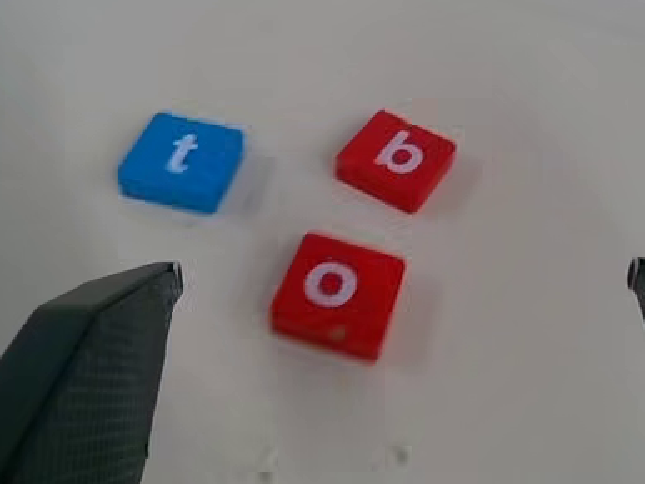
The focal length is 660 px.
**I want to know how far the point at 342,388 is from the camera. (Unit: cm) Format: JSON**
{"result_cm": 17.0}

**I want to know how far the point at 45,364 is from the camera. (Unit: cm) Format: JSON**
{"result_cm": 7.0}

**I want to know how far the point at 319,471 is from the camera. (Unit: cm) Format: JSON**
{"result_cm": 15.7}

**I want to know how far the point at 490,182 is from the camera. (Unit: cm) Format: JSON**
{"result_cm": 21.5}

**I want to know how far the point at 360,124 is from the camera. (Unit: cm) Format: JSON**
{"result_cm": 22.8}

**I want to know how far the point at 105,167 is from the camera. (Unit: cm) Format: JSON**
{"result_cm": 21.2}

